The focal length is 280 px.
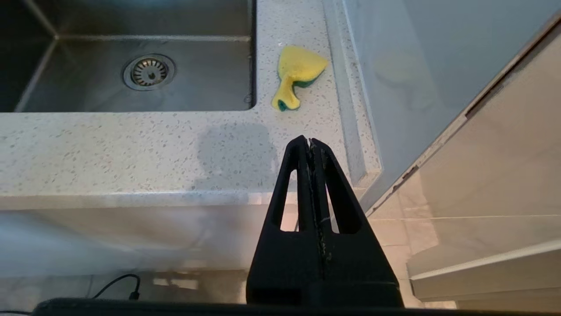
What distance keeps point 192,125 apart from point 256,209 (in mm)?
115

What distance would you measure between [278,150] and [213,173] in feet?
0.230

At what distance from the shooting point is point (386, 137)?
24.7 cm

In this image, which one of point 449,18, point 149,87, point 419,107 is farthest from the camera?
point 149,87

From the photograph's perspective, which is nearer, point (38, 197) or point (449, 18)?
point (449, 18)

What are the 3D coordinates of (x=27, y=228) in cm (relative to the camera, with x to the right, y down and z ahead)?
(-31.7, 8.5, 34.7)

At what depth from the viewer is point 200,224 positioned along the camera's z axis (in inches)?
13.77

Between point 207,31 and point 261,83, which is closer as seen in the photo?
point 261,83

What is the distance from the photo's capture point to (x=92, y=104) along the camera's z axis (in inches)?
22.70

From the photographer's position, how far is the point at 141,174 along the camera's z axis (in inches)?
10.93

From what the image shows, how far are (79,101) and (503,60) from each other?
0.692 meters

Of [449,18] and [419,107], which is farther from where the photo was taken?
[419,107]

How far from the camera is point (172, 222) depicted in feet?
1.113

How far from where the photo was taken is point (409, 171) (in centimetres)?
22.0

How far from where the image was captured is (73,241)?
39.9cm

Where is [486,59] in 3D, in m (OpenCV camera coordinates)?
(0.102, -0.050, 0.139)

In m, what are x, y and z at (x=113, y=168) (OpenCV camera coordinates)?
(-0.168, 0.009, 0.279)

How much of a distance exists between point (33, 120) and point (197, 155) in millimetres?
185

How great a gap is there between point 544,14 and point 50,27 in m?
0.845

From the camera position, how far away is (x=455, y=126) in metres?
0.168

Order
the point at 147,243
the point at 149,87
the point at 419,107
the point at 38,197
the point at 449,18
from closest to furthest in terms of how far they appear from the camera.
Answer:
the point at 449,18, the point at 419,107, the point at 38,197, the point at 147,243, the point at 149,87

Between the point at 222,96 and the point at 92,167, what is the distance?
35.8 cm

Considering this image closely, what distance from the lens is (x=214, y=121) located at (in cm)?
31.1
